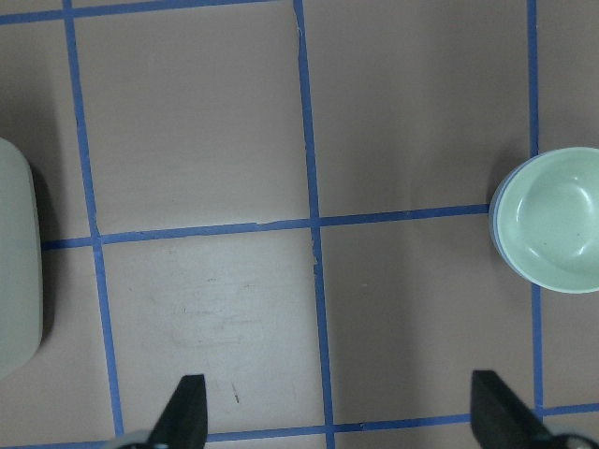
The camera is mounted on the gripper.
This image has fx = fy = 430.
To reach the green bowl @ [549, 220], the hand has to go right.
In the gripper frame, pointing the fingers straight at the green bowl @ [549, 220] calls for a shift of 25.2 cm right and 2.9 cm up.
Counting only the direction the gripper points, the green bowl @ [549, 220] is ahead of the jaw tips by 31.3 cm.
